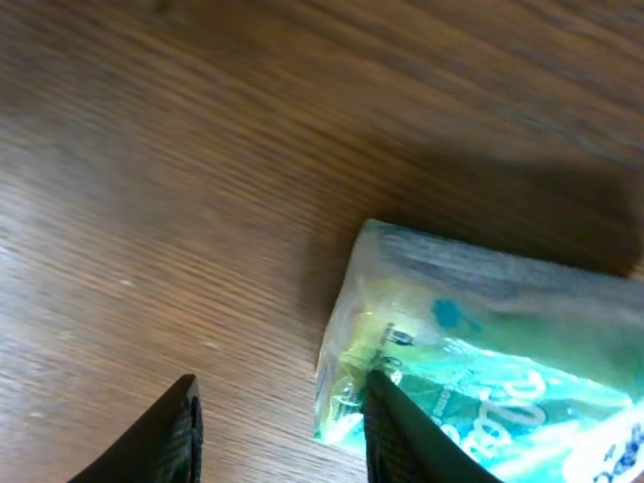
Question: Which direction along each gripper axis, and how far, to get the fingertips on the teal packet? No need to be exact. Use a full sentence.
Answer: For the tool tip to get to the teal packet, move it 5 centimetres to the right, 2 centimetres up and 1 centimetre back.

